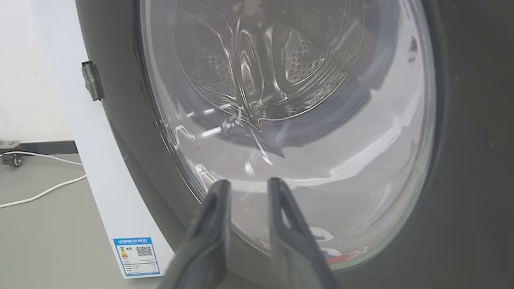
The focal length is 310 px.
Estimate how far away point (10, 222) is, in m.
0.808
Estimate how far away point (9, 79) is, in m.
0.934
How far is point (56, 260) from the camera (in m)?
0.707
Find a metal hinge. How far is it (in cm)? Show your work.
Position in the image: (88, 67)
Edges: (86, 62), (98, 99)
Size in the image = sqrt((98 - 86)^2 + (99 - 62)^2) = 39 px
True size: about 4.5 cm
Distance from the camera = focal length * true size / size in the image = 310 * 4.5 / 39 = 35.8 cm
